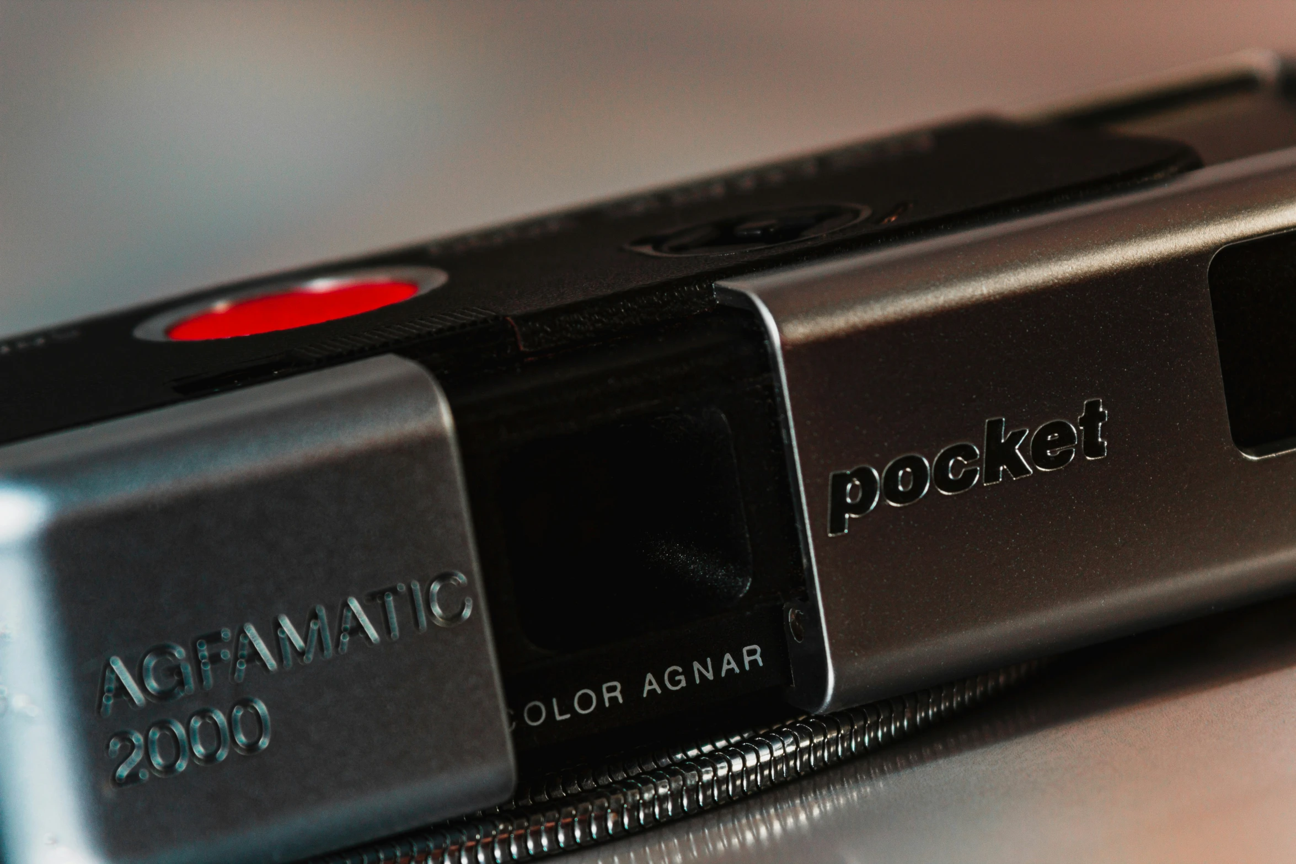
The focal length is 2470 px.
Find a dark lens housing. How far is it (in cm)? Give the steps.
Location: (634, 524)
Opposite edges: (622, 737), (642, 325)
Apparent span = √((642 − 622)² + (737 − 325)²) = 412 px
True span ≈ 2.1 cm
Depth = focal length × true span / apparent span = 2470 × 2.1 / 412 = 12.6 cm
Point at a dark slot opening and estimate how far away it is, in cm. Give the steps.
Location: (626, 530)
Opposite edges: (515, 587), (735, 473)
Apparent span = √((735 − 515)² + (587 − 473)²) = 248 px
True span ≈ 1.2 cm
Depth = focal length × true span / apparent span = 2470 × 1.2 / 248 = 12.0 cm
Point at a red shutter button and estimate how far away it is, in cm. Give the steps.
Location: (290, 305)
Opposite edges: (135, 333), (443, 276)
Apparent span = √((443 − 135)² + (333 − 276)²) = 313 px
True span ≈ 1.9 cm
Depth = focal length × true span / apparent span = 2470 × 1.9 / 313 = 15.0 cm
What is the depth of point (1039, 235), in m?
0.128
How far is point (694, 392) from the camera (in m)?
0.122
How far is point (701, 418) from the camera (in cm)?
12.3
